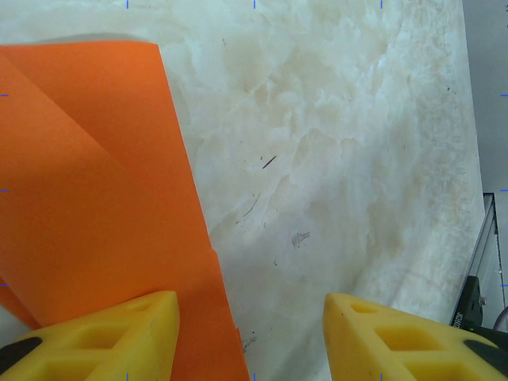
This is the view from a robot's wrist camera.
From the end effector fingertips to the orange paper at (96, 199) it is 5.4 cm.
